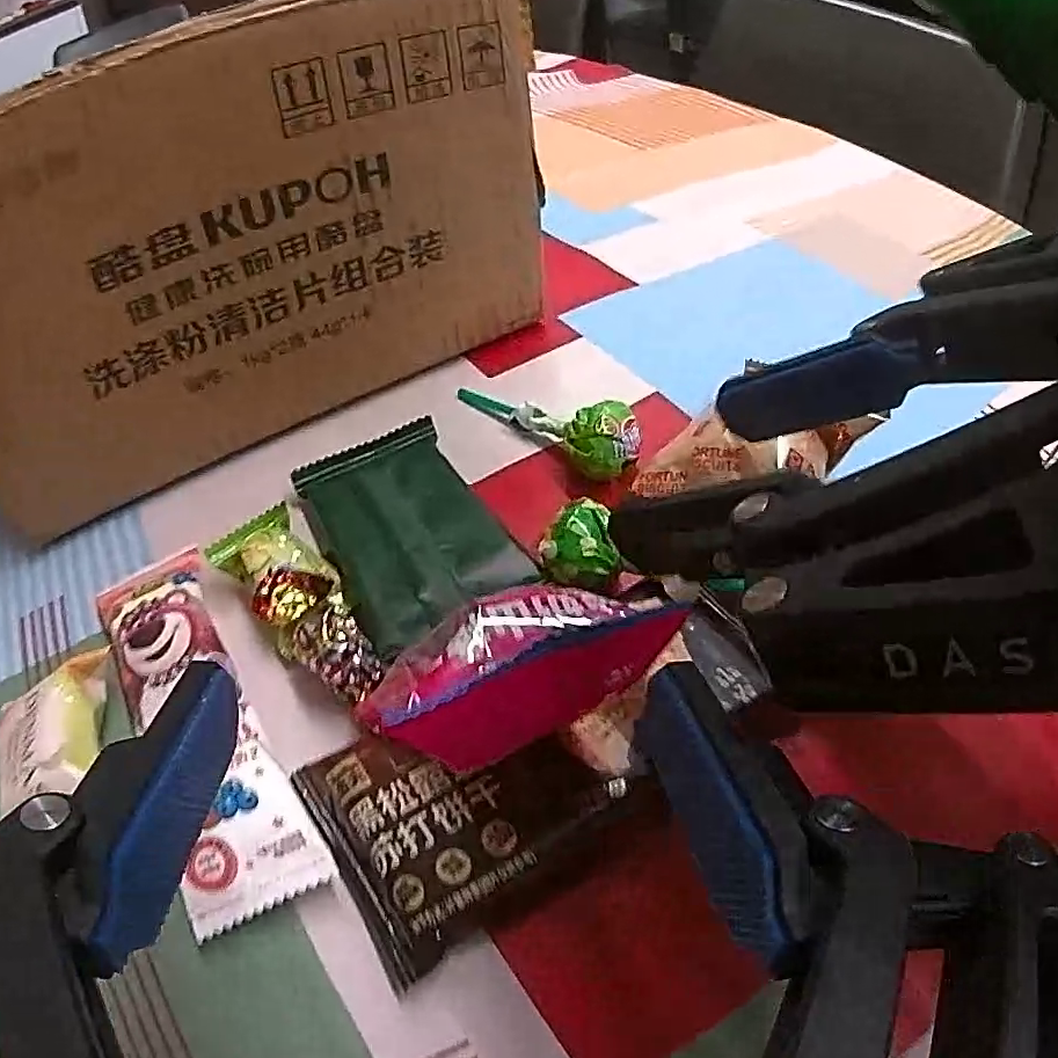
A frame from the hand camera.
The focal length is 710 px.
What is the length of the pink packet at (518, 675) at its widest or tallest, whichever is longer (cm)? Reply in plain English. At full length, the pink packet at (518, 675) measures close to 4.7 centimeters.
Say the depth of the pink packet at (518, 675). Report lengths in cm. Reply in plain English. From the viewpoint of this photo, the pink packet at (518, 675) is 11.7 centimeters away.
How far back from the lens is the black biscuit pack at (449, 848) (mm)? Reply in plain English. The depth of the black biscuit pack at (449, 848) is 139 millimeters.
